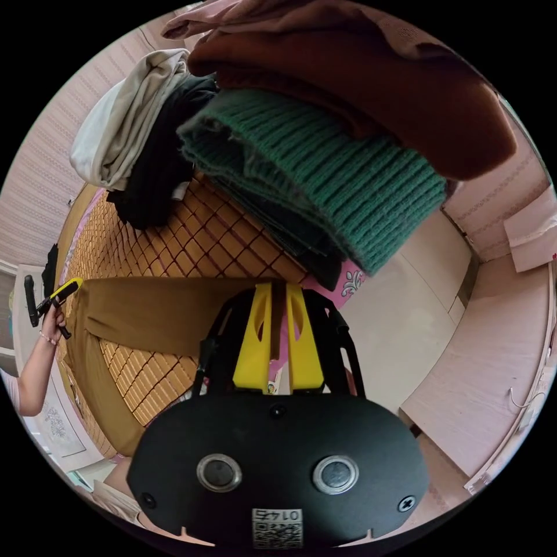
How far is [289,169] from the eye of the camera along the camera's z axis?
76 mm

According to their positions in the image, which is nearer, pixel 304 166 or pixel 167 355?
pixel 304 166

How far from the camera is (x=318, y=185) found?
80mm

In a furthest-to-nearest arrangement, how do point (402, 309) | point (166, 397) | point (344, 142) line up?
point (402, 309) > point (166, 397) > point (344, 142)

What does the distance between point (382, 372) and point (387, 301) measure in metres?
0.36

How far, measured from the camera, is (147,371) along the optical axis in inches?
8.78

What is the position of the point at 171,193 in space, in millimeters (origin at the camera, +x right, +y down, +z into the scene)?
(-195, -162, 230)

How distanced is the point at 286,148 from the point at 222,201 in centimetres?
20.4

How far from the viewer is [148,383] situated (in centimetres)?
21.9

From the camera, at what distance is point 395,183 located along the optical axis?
76 millimetres

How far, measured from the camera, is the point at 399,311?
0.69 metres

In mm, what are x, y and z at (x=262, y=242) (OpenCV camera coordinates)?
(-23, -56, 219)

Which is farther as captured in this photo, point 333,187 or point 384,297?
point 384,297

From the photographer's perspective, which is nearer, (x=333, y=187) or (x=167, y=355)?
(x=333, y=187)

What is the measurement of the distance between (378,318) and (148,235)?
921mm

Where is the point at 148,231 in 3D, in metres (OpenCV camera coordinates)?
(-0.276, -0.109, 0.267)

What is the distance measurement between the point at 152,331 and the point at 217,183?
0.839 ft

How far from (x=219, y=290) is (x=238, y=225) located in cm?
9.8

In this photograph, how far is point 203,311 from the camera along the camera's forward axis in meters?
0.21

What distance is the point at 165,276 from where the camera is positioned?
241mm

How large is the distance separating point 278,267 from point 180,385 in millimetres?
254

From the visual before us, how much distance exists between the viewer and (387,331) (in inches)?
27.03

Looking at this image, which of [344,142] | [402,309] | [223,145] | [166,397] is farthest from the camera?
[402,309]
